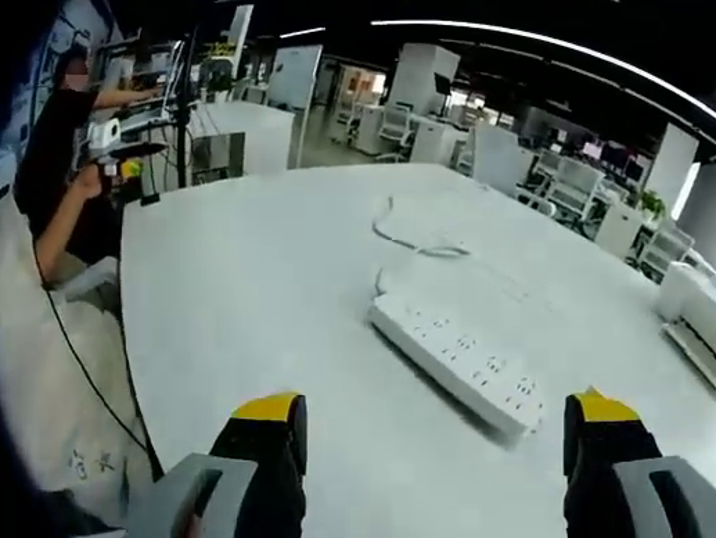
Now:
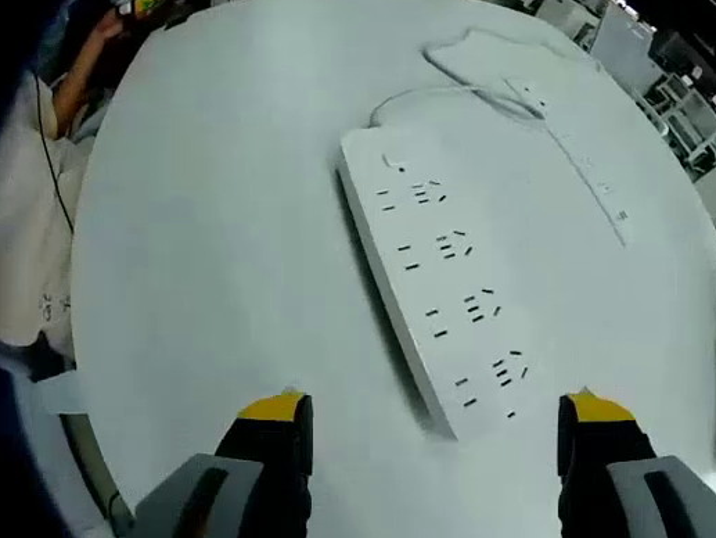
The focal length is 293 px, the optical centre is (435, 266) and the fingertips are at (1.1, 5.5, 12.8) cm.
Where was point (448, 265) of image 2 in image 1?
[468, 352]
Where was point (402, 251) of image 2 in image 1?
[445, 352]
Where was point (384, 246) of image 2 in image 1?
[435, 352]
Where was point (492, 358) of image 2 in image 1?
[515, 385]
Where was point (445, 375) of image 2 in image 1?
[498, 398]
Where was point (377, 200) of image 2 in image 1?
[416, 332]
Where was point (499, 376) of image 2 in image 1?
[523, 391]
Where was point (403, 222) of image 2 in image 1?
[436, 340]
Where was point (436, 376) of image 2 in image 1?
[495, 401]
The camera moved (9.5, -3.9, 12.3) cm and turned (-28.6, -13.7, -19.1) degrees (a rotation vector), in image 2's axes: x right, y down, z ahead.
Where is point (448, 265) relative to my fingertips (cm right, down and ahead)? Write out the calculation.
In image 1: (468, 352)
Lens distortion: small
Without the rotation = (468, 352) rotated by (28.6, 13.7, 19.1) degrees = (534, 223)
Shift in x = 534 - 448 = 86 px
Pixels from centre = 534 - 435 = 99 px
Depth = (focal length * move right - pixels from centre * move ahead) / shift = (293 * 9.5 - 99 * 12.3) / 86 = (2783.5 - 1217.7) / 86 = 1565.8 / 86 = 18.2 cm
Right of the camera = (x - centre x) * depth / focal length = (448 - 435) * 18.2 / 293 = 0.8 cm
Down from the camera = (y - centre y) * depth / focal length = (265 - 266) * 18.2 / 293 = -0.1 cm
Offset = (right, down, depth) - fingertips = (0.8, -0.1, 18.2) - (1.1, 5.5, 12.8) = (-0.3, -5.6, 5.4) cm
If I closed now, would that point be between the fingertips? no
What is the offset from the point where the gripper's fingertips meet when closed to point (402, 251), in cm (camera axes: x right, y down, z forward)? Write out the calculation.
In image 1: (445, 352)
Lens distortion: small
Without the rotation = (445, 352) rotated by (28.6, 13.7, 19.1) degrees = (512, 215)
Shift in x = 512 - 402 = 110 px
Pixels from centre = 512 - 435 = 77 px
Depth = (focal length * move right - pixels from centre * move ahead) / shift = (293 * 9.5 - 77 * 12.3) / 110 = (2783.5 - 947.1) / 110 = 1836.4 / 110 = 16.7 cm
Right of the camera = (x - centre x) * depth / focal length = (402 - 435) * 16.7 / 293 = -1.9 cm
Down from the camera = (y - centre y) * depth / focal length = (251 - 266) * 16.7 / 293 = -0.9 cm
Offset = (right, down, depth) - fingertips = (-1.9, -0.9, 16.7) - (1.1, 5.5, 12.8) = (-3.0, -6.4, 3.9) cm
If I closed now, would that point be between the fingertips? no
